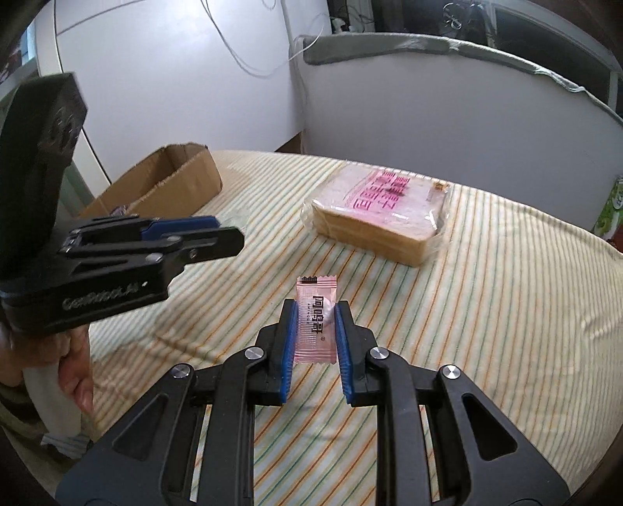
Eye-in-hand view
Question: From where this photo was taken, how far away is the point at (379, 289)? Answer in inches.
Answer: ~6.7 inches

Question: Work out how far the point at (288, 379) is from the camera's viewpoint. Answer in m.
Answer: ~0.076 meters

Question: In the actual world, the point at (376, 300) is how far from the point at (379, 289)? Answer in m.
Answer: ~0.009 meters

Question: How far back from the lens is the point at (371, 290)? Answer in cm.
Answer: ~17.1 centimeters

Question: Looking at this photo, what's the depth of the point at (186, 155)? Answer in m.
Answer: ~0.311 meters

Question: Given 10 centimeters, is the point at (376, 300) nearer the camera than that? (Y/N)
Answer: N

